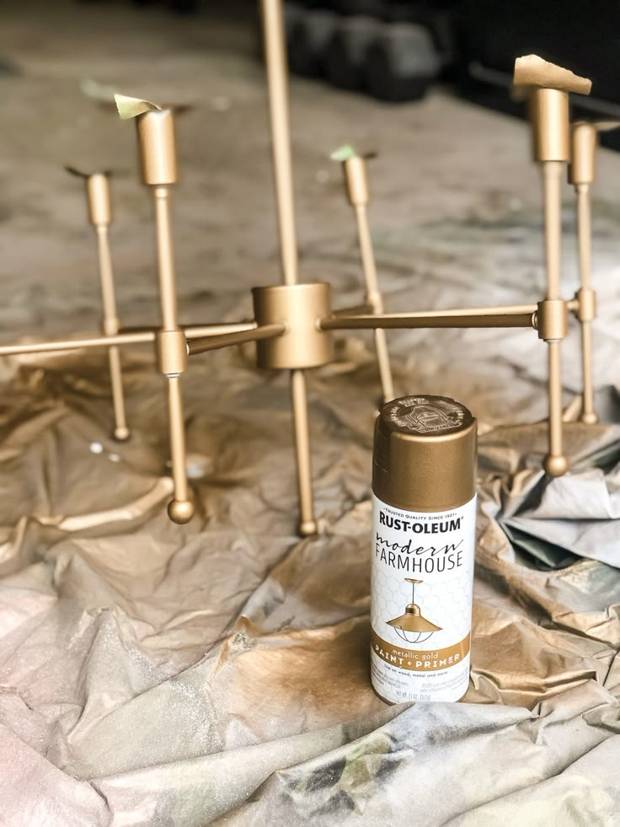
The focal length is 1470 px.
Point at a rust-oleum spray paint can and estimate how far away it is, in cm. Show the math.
Location: (421, 548)
Edge pixels: (419, 700), (426, 396)
Size in pixels = √((426 − 419)² + (700 − 396)²) = 304 px
True size ≈ 21.2 cm
Distance = focal length × true size / size in pixels = 1470 × 21.2 / 304 = 102.5 cm
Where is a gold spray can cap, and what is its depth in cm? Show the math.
Location: (424, 453)
Edge pixels: (423, 510), (425, 396)
Size in pixels = √((425 − 423)² + (510 − 396)²) = 114 px
True size ≈ 7.8 cm
Distance = focal length × true size / size in pixels = 1470 × 7.8 / 114 = 100.6 cm
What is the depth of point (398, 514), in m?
1.016
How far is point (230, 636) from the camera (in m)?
1.135
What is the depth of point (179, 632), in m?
1.160
